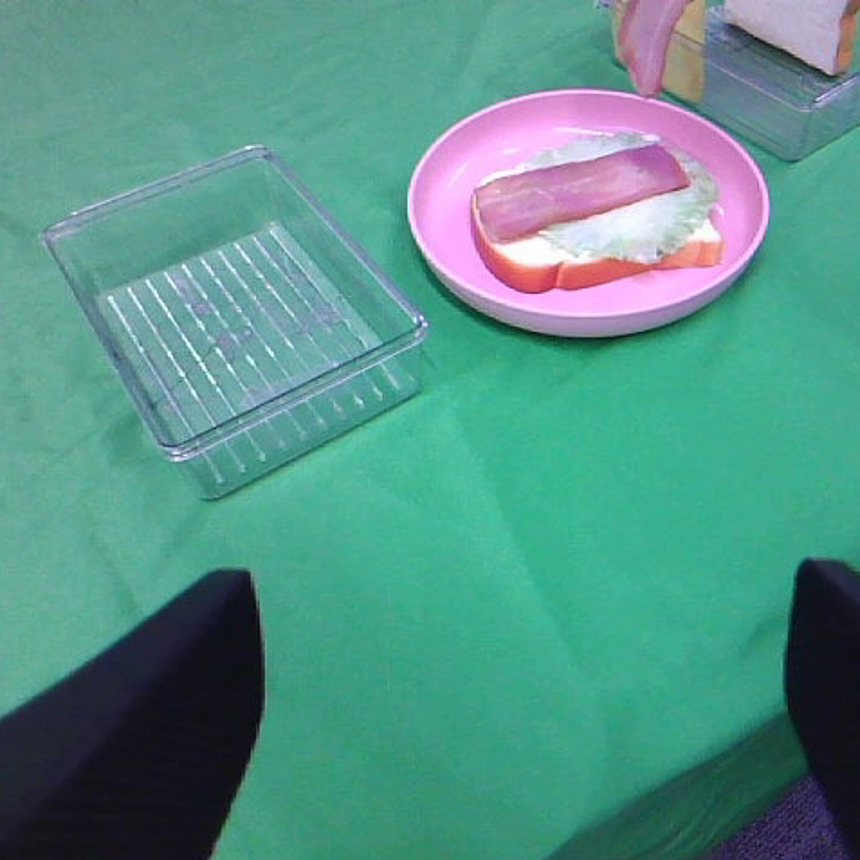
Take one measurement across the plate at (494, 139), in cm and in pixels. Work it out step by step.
True size ≈ 20.8 cm
Opposite edges: (408, 212), (768, 212)
Apparent size = 768 - 408 = 360 px
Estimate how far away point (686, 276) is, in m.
0.505
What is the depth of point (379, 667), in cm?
37.1
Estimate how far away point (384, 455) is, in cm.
44.1
